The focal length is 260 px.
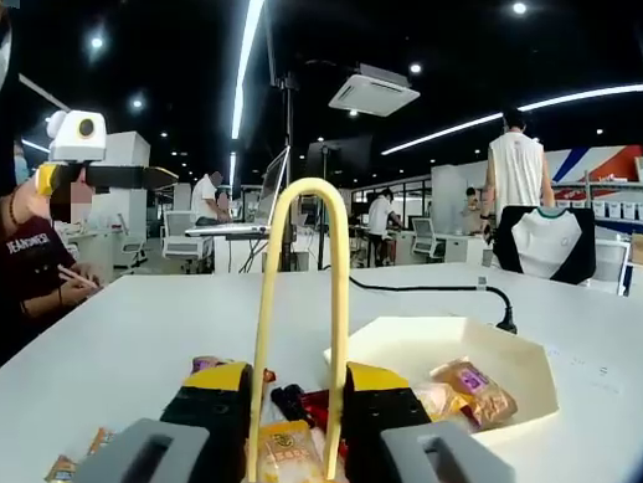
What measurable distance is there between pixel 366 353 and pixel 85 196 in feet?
1.227

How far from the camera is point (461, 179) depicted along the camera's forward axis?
4.809 m

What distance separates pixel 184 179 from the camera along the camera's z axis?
5.471 metres

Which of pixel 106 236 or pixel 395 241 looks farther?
pixel 395 241

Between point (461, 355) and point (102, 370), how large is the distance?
36.0cm

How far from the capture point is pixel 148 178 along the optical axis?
0.242 metres

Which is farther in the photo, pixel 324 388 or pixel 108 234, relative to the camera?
pixel 108 234

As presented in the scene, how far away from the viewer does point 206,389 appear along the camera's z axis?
0.241ft

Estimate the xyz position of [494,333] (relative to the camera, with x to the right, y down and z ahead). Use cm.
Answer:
(19.3, 9.8, 22.8)

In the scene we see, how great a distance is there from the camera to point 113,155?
10.995 ft

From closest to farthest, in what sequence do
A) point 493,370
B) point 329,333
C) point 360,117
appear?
point 493,370 < point 329,333 < point 360,117

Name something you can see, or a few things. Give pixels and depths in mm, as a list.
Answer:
- white table [113,360]: 177 mm
- cream hexagonal dish [401,345]: 264 mm

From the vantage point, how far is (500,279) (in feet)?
2.092

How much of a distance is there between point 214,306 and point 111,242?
3.644m

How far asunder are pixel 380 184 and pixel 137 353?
18.938 ft

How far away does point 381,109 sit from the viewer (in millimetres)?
3289

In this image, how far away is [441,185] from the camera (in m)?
5.070

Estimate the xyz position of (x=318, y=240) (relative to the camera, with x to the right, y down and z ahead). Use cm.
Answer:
(-2.5, -1.0, 215.1)
